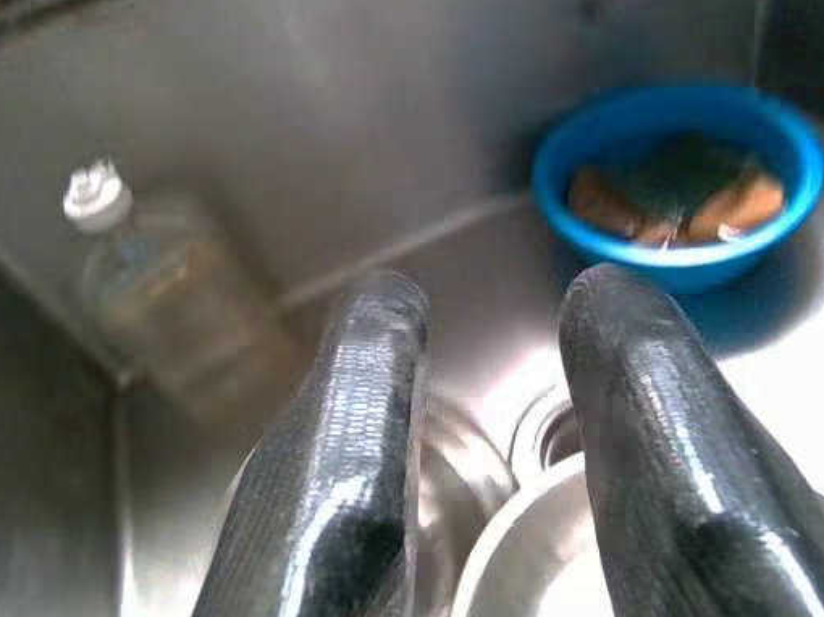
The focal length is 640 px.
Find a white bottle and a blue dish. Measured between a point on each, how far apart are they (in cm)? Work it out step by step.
White bottle: pixel (173, 299), depth ≈ 31.6 cm
Blue dish: pixel (622, 123), depth ≈ 42.0 cm
Difference across the image ≈ 27.4 cm
Depth difference = 42.0 - 31.6 = 10.4 cm
Straight-line distance = sqrt(difference across the image^2 + depth difference^2) = sqrt(27.4^2 + 10.4^2) = 29.3 cm
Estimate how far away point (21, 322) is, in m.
0.339
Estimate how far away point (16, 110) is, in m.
0.299
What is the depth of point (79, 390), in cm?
36.5
